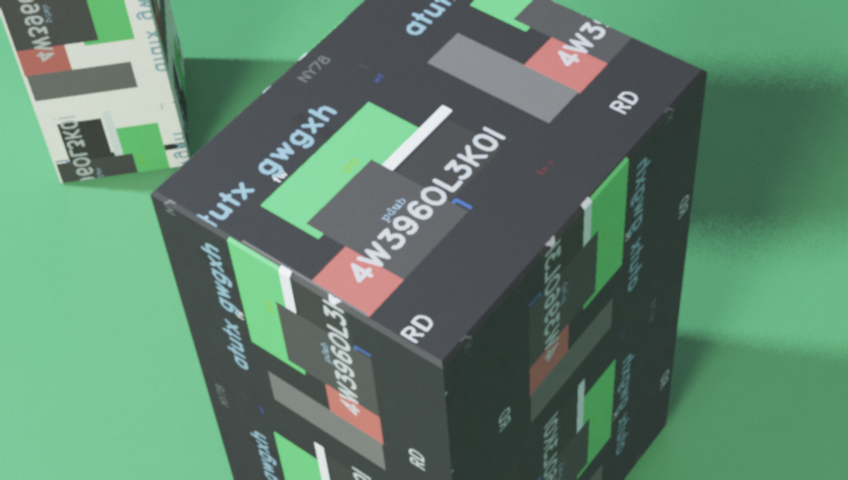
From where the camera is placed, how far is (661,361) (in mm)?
357

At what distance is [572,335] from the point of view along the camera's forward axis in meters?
0.298

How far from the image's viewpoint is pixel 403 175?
11.01 inches

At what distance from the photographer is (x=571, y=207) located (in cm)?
27.3

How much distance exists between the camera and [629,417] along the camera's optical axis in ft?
1.171

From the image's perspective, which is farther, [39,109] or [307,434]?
[39,109]

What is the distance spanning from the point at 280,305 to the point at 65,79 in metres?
0.167

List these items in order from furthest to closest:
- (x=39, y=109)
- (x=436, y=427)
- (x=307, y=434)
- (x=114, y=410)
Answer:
(x=39, y=109)
(x=114, y=410)
(x=307, y=434)
(x=436, y=427)

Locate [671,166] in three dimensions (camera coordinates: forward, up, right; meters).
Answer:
(0.301, 0.014, 0.047)

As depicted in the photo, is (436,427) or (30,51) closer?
(436,427)

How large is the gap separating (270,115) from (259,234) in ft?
0.093

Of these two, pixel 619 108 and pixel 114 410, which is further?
pixel 114 410

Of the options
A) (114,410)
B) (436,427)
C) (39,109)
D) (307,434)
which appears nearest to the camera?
(436,427)

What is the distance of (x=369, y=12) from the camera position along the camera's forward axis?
1.007ft

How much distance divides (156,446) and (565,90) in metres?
0.159

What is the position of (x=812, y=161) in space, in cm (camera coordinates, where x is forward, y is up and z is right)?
(44.0, 2.2, 10.9)

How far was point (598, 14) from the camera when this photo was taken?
0.482 metres

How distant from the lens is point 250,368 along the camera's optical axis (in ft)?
1.005

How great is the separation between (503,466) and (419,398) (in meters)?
0.041

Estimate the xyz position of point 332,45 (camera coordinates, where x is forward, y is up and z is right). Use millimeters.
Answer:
(302, 37, -18)

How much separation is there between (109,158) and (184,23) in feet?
0.214

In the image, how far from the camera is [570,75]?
11.53 inches

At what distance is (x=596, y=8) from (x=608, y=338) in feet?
0.624
